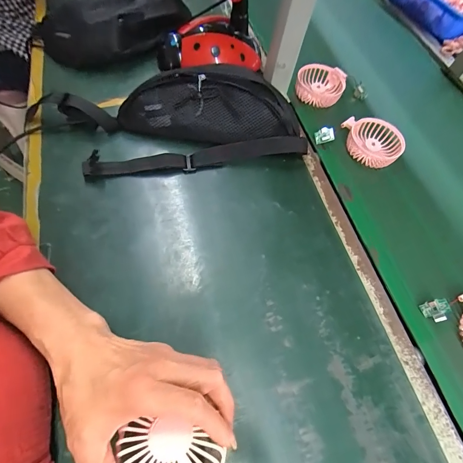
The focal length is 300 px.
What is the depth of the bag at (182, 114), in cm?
44.5
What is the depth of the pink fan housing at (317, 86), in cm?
55.8
